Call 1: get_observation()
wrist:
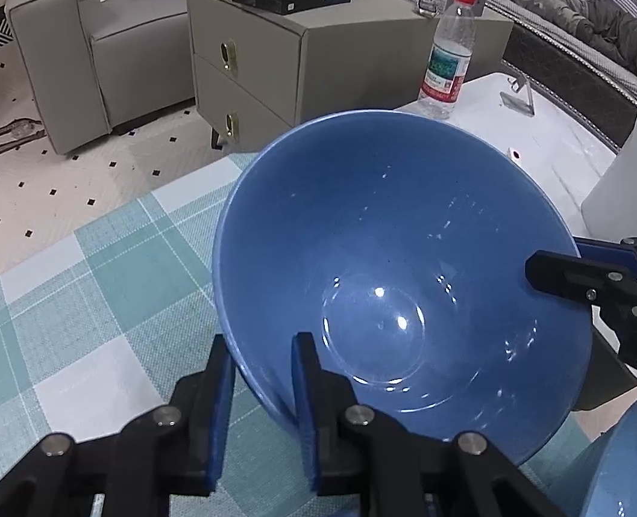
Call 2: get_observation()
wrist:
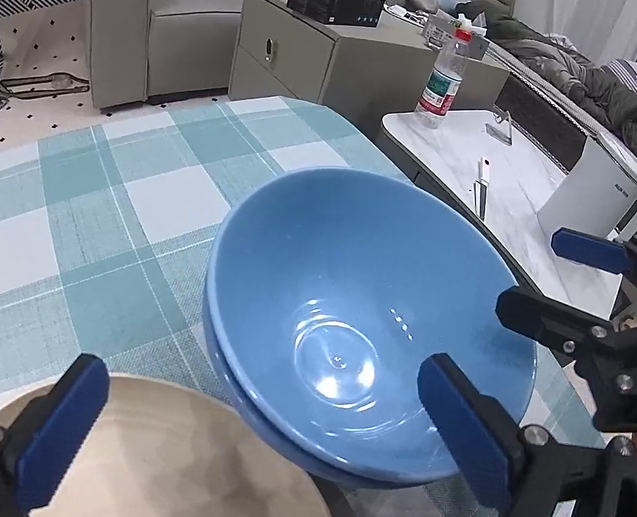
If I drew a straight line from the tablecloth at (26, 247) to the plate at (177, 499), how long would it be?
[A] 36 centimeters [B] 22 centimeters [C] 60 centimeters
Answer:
B
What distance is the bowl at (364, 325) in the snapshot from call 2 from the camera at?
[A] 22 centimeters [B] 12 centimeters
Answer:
A
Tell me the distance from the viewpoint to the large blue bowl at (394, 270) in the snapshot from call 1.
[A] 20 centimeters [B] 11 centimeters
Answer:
A
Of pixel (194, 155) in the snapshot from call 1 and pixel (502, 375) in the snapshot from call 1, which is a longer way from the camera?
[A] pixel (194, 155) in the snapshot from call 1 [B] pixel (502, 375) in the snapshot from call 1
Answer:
A
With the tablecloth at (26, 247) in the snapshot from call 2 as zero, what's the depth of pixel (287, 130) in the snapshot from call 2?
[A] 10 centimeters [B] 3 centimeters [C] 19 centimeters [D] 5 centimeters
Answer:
C
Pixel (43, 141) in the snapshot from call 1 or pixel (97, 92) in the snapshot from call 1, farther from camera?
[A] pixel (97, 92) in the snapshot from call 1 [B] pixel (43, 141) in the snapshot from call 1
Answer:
B
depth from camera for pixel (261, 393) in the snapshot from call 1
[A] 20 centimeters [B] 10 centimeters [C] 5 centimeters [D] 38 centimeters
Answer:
B
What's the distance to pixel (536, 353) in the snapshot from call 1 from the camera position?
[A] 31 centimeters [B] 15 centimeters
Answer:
B
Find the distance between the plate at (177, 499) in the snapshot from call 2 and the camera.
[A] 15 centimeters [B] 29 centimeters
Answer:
A
